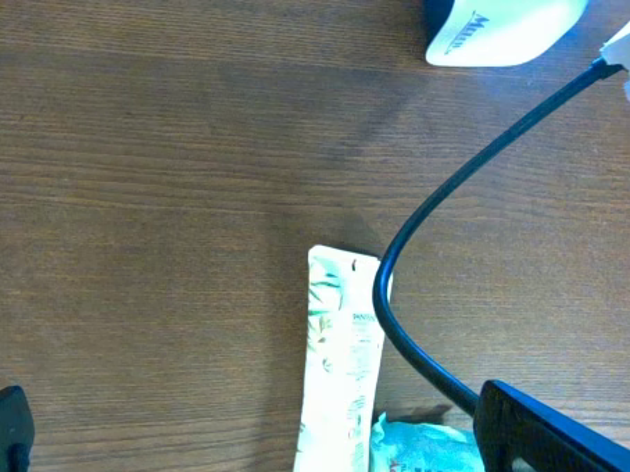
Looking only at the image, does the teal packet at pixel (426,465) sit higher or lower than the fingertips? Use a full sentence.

In the image, the teal packet at pixel (426,465) appears lower than the fingertips.

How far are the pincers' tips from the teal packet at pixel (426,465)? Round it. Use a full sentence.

From the end effector fingertips to the teal packet at pixel (426,465) it is 23 cm.

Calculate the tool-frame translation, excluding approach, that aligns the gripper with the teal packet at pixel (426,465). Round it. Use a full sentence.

The in-plane displacement from the gripper axis to the teal packet at pixel (426,465) amounts to 10 cm to the right and 17 cm down.

